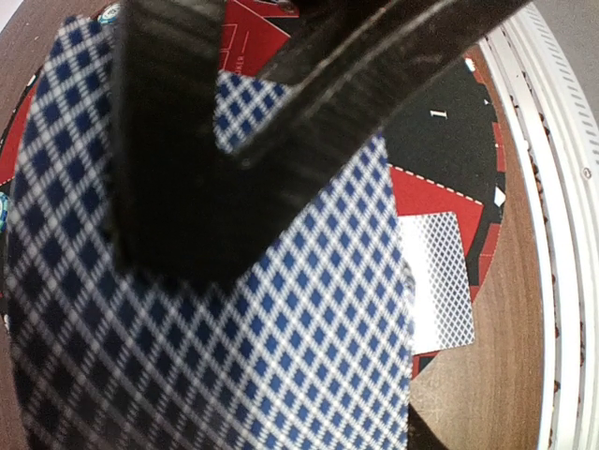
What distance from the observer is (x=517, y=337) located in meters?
0.173

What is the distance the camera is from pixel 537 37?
0.243m

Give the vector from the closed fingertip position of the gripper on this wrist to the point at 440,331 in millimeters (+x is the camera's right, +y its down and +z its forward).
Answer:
(78, 5, 79)

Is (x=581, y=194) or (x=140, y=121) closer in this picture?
(x=140, y=121)

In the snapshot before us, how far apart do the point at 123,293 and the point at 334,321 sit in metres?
0.034

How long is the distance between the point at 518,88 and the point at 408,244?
195 millimetres

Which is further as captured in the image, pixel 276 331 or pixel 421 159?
pixel 421 159

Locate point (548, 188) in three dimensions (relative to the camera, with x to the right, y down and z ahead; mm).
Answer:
(192, -36, 199)

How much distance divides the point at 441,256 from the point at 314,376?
0.156 m

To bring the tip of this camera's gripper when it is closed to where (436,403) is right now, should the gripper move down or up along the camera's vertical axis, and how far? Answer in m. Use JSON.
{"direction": "down", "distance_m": 0.052}

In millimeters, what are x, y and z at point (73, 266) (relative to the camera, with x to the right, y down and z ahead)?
(-27, 4, 29)

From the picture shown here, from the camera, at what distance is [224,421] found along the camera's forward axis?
1.60 inches

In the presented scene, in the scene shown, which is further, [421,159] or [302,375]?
[421,159]

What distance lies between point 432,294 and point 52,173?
0.615ft

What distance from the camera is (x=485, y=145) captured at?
205 mm

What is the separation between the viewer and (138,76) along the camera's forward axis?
2.7cm

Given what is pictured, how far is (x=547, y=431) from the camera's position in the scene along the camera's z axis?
15.4cm

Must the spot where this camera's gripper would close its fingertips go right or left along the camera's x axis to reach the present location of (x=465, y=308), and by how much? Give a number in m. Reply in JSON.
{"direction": "right", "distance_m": 0.096}

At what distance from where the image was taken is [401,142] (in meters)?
0.205

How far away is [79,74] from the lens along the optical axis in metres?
0.029

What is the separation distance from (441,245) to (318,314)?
6.13 inches

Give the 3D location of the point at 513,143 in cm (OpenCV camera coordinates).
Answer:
(16.5, -7.2, 20.9)

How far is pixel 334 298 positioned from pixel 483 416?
18.9 centimetres

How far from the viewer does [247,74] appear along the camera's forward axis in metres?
0.221

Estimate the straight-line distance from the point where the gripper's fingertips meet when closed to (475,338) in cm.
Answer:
13.4

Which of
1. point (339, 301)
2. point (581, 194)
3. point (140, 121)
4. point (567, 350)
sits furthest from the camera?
point (581, 194)

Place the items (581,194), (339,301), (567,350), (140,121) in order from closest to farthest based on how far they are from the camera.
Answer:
(140,121)
(339,301)
(567,350)
(581,194)
